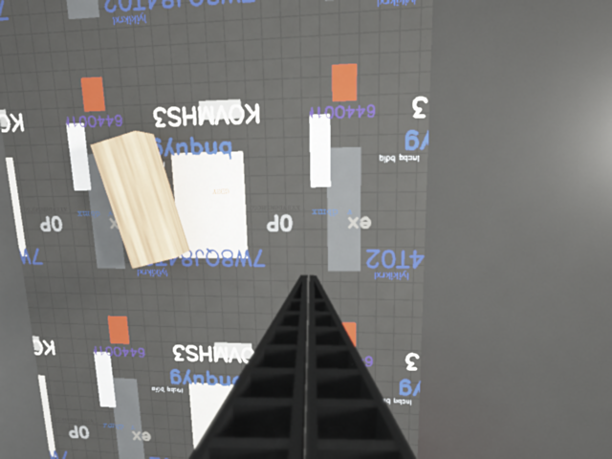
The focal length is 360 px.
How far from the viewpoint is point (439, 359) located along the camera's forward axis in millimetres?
248

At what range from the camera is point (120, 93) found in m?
0.242

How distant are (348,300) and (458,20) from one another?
186mm

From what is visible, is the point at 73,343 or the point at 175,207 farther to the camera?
the point at 73,343

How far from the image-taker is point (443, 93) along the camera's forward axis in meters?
0.220

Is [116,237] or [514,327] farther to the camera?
[116,237]

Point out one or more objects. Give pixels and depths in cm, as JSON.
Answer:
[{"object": "block", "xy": [141, 198], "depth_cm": 23.0}]

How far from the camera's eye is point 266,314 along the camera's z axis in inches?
10.07

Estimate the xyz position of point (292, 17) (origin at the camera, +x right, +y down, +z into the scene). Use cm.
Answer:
(-0.9, -13.1, 22.2)

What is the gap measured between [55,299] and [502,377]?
32.7 cm

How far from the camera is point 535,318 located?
0.236 m

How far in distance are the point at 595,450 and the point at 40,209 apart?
424mm

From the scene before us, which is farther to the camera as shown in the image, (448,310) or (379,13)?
(448,310)

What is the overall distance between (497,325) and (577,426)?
3.56 inches

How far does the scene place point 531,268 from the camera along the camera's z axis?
231mm

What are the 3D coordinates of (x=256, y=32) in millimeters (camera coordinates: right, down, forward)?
(-31, -123, 226)

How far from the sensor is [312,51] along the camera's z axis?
224mm

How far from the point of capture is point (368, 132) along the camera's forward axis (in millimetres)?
228
